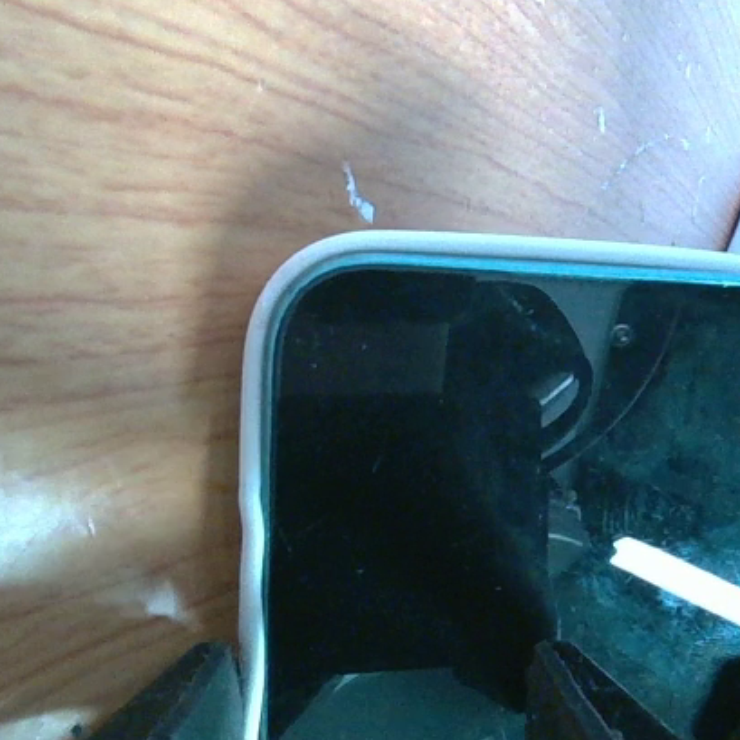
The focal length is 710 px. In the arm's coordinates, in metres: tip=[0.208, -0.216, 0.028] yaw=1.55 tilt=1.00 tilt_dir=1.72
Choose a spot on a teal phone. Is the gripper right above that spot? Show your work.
Teal phone: at (400, 534)
Spot straight below the gripper: (384, 686)
Gap right in the image ≈ 0.004 m
Gap up in the image ≈ 0.022 m
Image right, in the arm's axes = (cos(yaw), sin(yaw)) = (cos(1.55), sin(1.55)) = (0.021, 1.000)
Image up, in the arm's axes = (-sin(yaw), cos(yaw)) = (-1.000, 0.021)
Move = gap right × image right + gap up × image up = 0.004 × (0.021, 1.000) + 0.022 × (-1.000, 0.021) = (-0.022, 0.004) m
Goal = tip + move = (0.208, -0.216) + (-0.022, 0.004) = (0.186, -0.212) m
Distance to move = √((-0.022)² + 0.004²) = 0.022 m
Lined up (within 0.02 m)? 0.022 ≥ 0.02, so no
